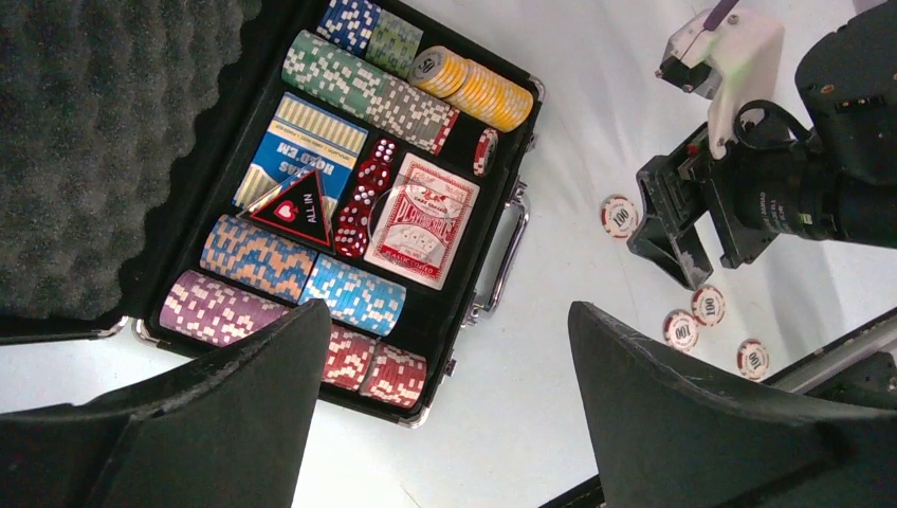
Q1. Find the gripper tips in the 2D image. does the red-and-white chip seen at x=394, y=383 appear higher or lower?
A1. lower

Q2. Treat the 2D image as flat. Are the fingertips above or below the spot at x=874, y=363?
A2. above

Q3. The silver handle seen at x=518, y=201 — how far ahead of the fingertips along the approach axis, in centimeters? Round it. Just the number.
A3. 20

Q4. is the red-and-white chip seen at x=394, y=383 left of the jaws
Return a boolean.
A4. true

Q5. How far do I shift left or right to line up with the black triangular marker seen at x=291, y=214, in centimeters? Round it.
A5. left by 11

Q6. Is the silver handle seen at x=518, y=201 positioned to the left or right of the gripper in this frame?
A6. right

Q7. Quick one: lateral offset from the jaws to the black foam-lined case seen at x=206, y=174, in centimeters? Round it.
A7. left by 16

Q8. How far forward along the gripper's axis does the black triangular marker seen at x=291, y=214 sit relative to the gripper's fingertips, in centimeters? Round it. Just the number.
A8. 14

